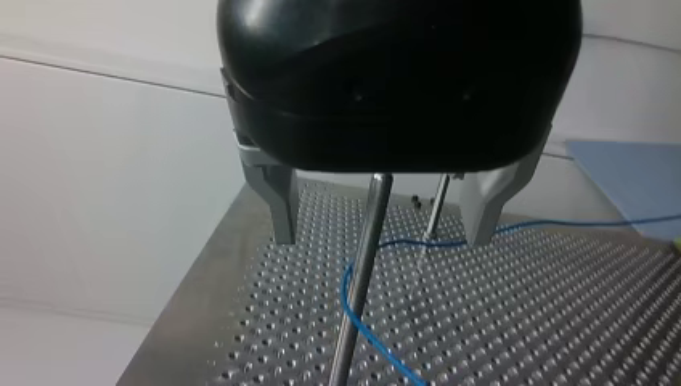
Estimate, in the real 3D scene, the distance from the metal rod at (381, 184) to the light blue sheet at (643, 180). ~104.1 cm
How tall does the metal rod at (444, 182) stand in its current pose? ~7.9 cm
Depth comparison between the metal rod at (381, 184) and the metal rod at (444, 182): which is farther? The metal rod at (444, 182)
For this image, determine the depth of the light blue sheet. ~107.9 cm
